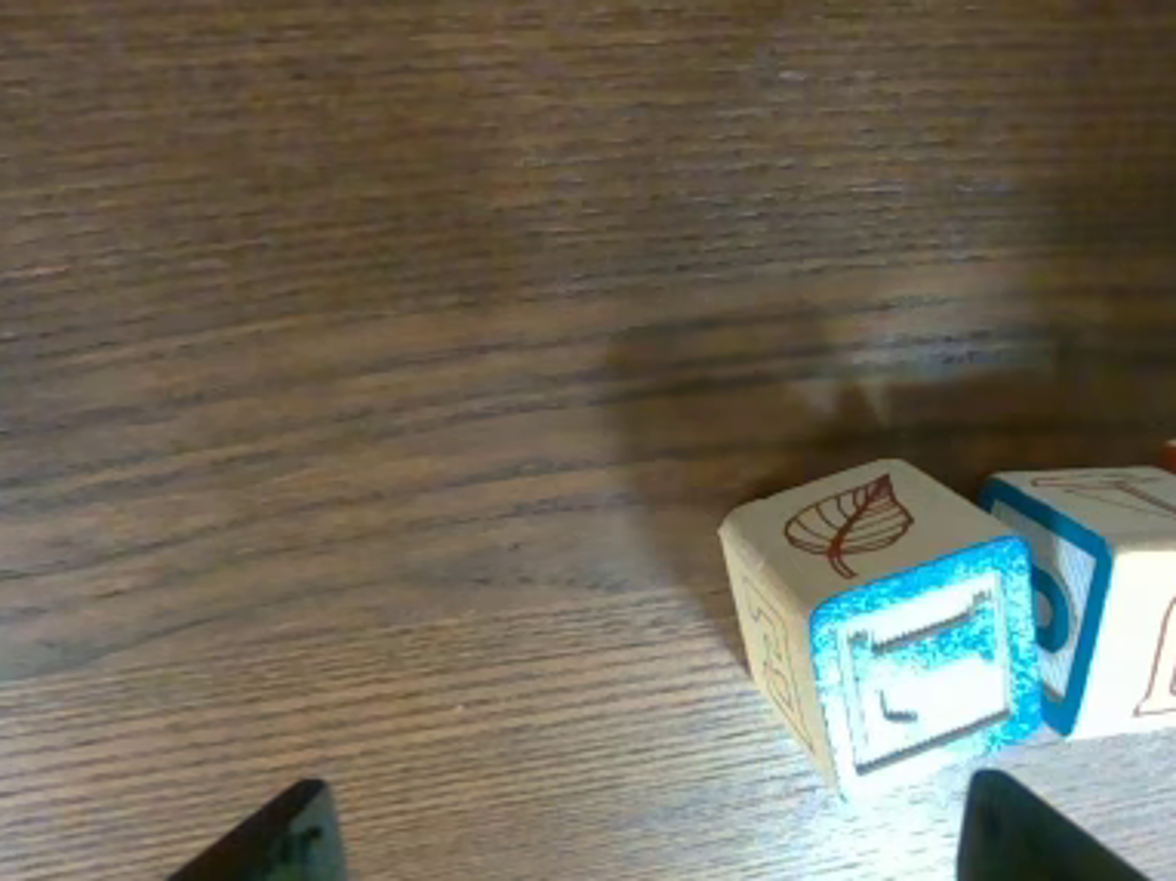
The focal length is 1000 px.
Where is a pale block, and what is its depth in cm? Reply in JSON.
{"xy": [878, 568], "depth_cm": 12.1}
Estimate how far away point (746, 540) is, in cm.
13.6
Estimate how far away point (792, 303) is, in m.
0.137
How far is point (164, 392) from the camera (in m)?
0.119
